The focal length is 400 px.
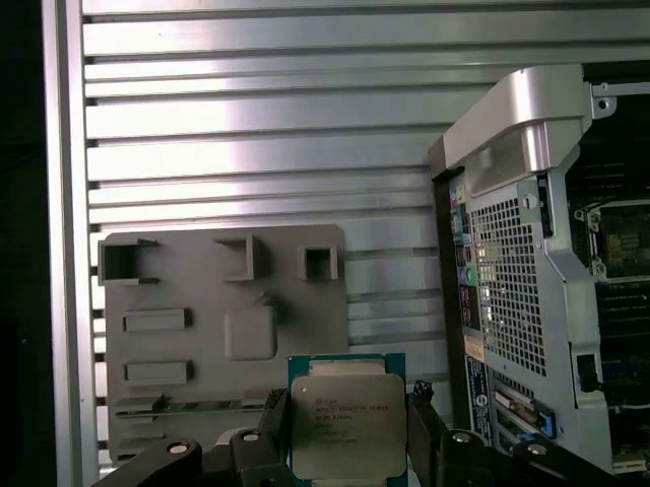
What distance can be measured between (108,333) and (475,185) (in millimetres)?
340

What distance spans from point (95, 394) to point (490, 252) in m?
0.361

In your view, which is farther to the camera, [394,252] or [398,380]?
[394,252]

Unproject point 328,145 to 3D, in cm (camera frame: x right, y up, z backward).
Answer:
(0.5, 9.8, -38.0)

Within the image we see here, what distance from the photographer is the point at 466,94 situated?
1.266 feet

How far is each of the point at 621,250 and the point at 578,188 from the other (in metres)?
0.069

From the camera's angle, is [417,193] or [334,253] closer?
[334,253]

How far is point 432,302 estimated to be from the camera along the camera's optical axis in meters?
0.379

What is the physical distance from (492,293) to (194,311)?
0.826 feet

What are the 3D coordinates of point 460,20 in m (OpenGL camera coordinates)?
(0.134, 0.224, -0.391)

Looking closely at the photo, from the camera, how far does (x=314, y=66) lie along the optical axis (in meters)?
0.382

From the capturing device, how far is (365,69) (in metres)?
0.384

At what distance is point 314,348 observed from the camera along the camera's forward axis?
36.8cm

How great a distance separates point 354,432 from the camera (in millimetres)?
149

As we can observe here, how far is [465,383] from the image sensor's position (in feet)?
1.179

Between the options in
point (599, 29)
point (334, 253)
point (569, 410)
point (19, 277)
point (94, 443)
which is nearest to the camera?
point (569, 410)

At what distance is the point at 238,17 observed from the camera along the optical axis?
14.99 inches
